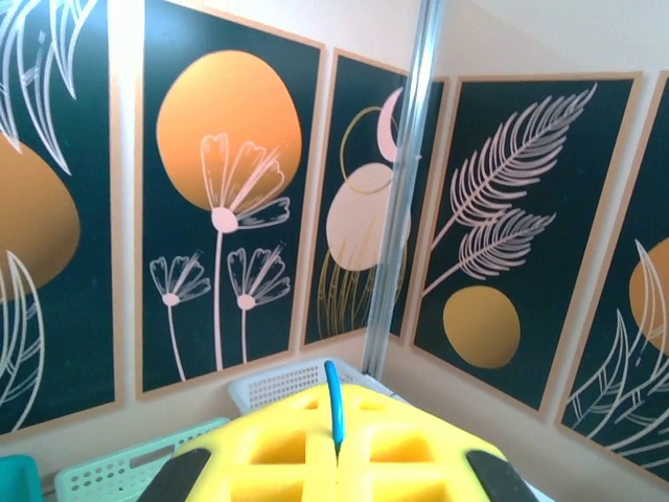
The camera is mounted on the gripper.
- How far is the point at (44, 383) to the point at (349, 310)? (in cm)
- 62.0cm
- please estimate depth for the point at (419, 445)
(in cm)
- 7.1cm
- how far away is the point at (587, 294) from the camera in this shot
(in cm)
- 71.8cm
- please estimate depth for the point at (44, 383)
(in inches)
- 23.3in
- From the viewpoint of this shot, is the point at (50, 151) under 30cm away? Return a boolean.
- false
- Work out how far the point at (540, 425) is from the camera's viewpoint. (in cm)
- 79.8cm
